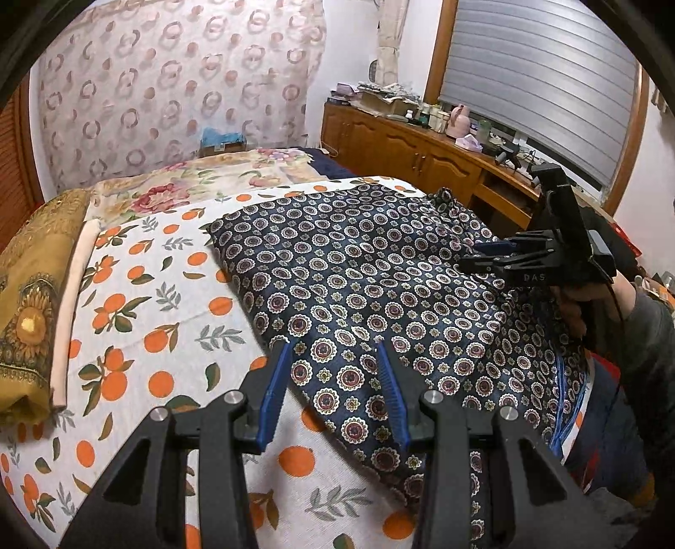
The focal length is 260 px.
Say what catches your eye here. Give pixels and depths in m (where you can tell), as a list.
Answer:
- brown wooden cabinet [405,156]: 1.411 m
- white orange-print bedsheet [139,313]: 0.172 m
- dark navy medallion-print silk garment [371,279]: 0.227 m
- mustard sunflower-patterned folded blanket [30,296]

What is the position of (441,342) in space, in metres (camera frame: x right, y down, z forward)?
(0.083, 0.048, 0.186)

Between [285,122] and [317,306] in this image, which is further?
[285,122]

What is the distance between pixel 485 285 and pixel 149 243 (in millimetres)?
377

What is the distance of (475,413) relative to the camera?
72 mm

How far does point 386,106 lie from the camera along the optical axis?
141.0 cm

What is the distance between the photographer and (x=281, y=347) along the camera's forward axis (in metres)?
0.115

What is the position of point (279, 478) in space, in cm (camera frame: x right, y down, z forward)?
(-3.1, 11.2, 11.3)

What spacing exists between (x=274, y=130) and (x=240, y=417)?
2.165m

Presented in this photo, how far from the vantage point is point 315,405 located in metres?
0.139

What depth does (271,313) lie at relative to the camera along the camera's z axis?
0.583 ft

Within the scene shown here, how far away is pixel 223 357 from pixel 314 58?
88.82 inches

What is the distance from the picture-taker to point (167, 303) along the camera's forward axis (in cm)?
18.7

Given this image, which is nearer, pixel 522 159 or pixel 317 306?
pixel 317 306

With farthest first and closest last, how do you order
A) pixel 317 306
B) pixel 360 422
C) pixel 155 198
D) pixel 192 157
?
pixel 192 157 → pixel 155 198 → pixel 317 306 → pixel 360 422

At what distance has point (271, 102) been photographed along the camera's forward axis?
161.3 cm

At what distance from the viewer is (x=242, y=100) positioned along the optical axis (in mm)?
1498

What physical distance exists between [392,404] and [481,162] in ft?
4.323
